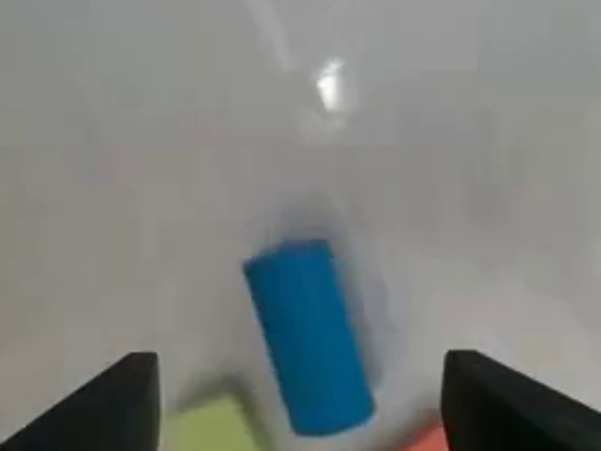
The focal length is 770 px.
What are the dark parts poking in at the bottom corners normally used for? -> Gripping objects
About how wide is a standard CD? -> About 12 centimetres
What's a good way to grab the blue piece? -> Squeeze it gently across its narrow sides, near the middle.
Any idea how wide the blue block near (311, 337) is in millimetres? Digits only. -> 29
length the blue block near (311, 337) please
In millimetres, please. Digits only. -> 68
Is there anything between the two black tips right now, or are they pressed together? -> They're apart, not pressed together
